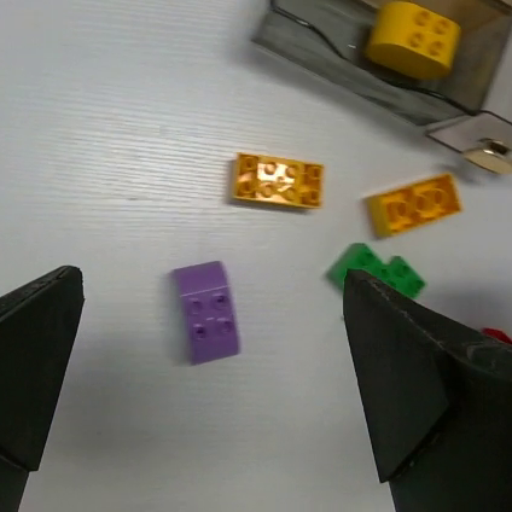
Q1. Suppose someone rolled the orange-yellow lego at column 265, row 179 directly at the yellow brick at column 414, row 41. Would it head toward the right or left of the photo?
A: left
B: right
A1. B: right

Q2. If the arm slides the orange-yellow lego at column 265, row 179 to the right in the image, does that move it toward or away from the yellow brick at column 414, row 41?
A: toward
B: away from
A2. A: toward

